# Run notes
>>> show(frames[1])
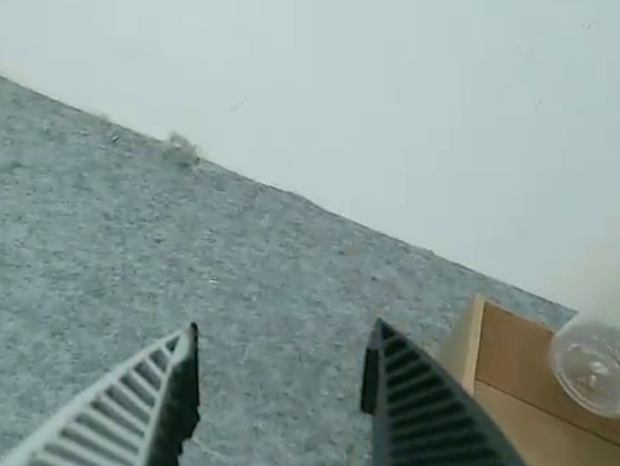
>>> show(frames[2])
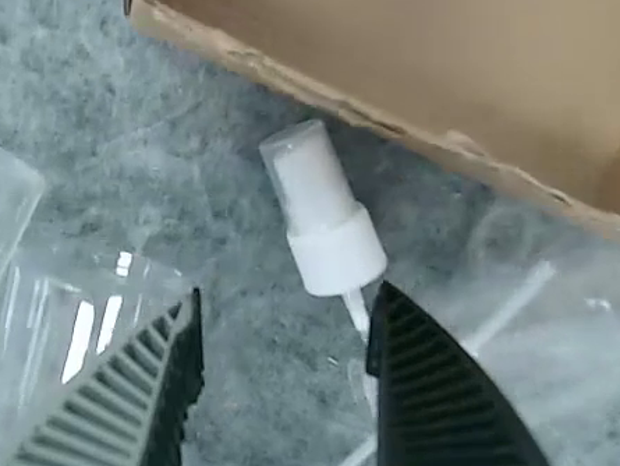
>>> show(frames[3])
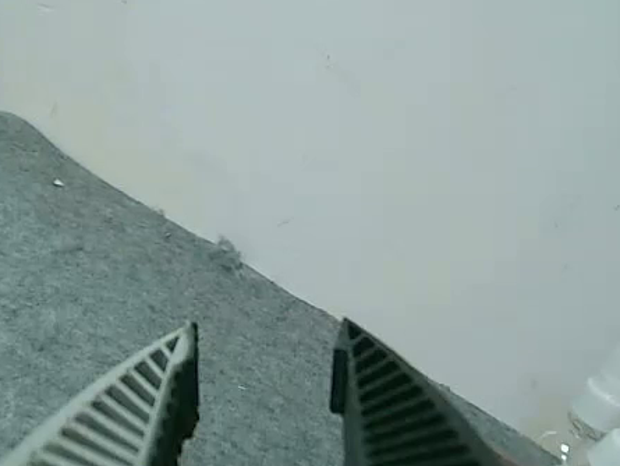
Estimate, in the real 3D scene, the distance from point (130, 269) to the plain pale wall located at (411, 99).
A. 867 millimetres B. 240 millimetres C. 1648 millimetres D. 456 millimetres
B.
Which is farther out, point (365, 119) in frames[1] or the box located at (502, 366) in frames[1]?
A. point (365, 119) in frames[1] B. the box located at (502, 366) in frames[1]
A.
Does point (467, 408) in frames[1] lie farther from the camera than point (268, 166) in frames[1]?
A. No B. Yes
A.
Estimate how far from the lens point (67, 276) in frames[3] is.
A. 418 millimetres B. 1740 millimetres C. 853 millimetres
A.
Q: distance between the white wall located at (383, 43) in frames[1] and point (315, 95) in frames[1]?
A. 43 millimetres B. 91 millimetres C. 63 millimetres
C.
